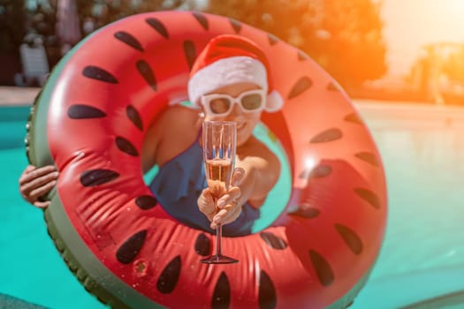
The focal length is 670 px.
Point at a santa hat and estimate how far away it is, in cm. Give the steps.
Position in the image: (232, 69)
Edges: (194, 63), (270, 75)
Size in the image = sqrt((270 - 194)**2 + (75 - 63)**2) = 77 px
True size ~ 17.3 cm
Distance = focal length * true size / size in the image = 670 * 17.3 / 77 = 150.5 cm
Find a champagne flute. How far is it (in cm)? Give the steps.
Position in the image: (219, 170)
Edges: (219, 121), (219, 262)
Size in the image = 262 - 121 = 141 px
True size ~ 23.3 cm
Distance = focal length * true size / size in the image = 670 * 23.3 / 141 = 110.7 cm
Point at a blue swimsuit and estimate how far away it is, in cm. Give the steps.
Position in the image: (187, 192)
Edges: (161, 168), (247, 234)
Size in the image = sqrt((247 - 161)**2 + (234 - 168)**2) = 108 px
True size ~ 27.0 cm
Distance = focal length * true size / size in the image = 670 * 27.0 / 108 = 167.5 cm
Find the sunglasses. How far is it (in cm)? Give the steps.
Position in the image: (229, 101)
Edges: (202, 104), (264, 99)
Size in the image = sqrt((264 - 202)**2 + (104 - 99)**2) = 62 px
True size ~ 14.1 cm
Distance = focal length * true size / size in the image = 670 * 14.1 / 62 = 152.4 cm
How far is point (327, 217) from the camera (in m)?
1.396
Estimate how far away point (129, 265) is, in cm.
127.2
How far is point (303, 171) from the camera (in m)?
1.544
